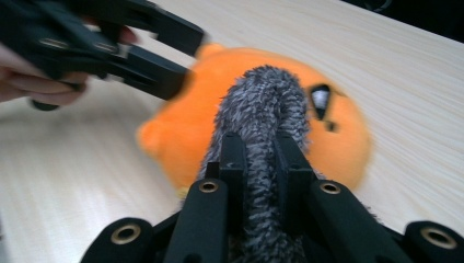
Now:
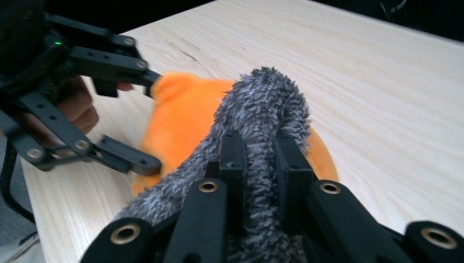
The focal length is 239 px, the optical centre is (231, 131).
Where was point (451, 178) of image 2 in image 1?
[461, 172]
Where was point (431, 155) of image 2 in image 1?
[439, 148]
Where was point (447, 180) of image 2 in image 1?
[457, 174]
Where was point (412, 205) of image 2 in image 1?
[425, 200]
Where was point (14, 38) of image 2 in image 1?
out of view
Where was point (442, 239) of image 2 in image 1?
on the gripper
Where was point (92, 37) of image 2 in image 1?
moved
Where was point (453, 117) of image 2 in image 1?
[457, 111]
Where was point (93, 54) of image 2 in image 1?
moved
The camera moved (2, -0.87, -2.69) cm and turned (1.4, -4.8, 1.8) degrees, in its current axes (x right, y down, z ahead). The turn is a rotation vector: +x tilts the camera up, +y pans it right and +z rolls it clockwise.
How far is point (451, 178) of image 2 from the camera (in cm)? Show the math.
Same point in image 1: (461, 172)
Lens distortion: small
Corrected for the turn = (461, 172) rotated by (-1.4, 4.8, -1.8) degrees = (506, 174)
Disparity in x = 506 − 451 = 55 px
Pixels from centre = 506 − 231 = 275 px
Depth = (focal length × move right − pixels from centre × move ahead) ÷ disparity = (239 × 2 − 275 × (-2.69)) ÷ 55 = (478 − (-739.75)) ÷ 55 = 1217.75 ÷ 55 = 22.1 cm
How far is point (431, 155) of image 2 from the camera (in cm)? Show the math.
Same point in image 1: (439, 148)
Lens distortion: small
Corrected for the turn = (439, 148) rotated by (-1.4, 4.8, -1.8) degrees = (478, 148)
Disparity in x = 478 − 431 = 47 px
Pixels from centre = 478 − 231 = 247 px
Depth = (focal length × move right − pixels from centre × move ahead) ÷ disparity = (239 × 2 − 247 × (-2.69)) ÷ 47 = (478 − (-664.43)) ÷ 47 = 1142.43 ÷ 47 = 24.3 cm
